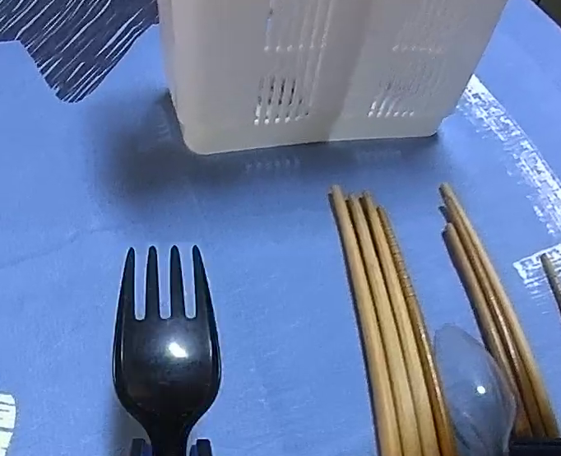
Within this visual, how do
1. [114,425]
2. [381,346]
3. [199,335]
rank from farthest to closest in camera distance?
[381,346] > [114,425] > [199,335]

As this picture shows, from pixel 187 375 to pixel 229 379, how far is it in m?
0.051

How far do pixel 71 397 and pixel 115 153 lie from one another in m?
0.112

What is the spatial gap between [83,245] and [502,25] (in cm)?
35.4

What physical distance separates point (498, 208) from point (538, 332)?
0.065 metres

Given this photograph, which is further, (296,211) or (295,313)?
(296,211)

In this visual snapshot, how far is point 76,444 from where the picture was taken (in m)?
0.147

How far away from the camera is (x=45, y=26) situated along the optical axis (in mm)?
276

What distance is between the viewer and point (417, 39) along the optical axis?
0.630ft

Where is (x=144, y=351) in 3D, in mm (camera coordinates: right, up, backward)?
(-33, -30, -119)

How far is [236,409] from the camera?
163 millimetres

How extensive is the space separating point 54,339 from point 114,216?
0.189 feet

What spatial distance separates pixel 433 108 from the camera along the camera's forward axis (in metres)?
0.234

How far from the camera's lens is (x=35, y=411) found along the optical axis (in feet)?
0.494

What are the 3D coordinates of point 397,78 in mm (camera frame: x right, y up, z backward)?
(53, 66, -211)

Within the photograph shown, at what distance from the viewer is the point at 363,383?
17.6 cm

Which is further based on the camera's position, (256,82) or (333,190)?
(333,190)

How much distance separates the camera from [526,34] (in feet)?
1.179

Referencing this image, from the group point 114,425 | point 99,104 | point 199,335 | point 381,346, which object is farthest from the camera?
point 99,104

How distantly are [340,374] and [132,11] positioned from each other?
0.803ft

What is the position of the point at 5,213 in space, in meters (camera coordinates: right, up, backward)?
(-0.116, 0.010, -0.195)

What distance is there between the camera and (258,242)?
0.203m
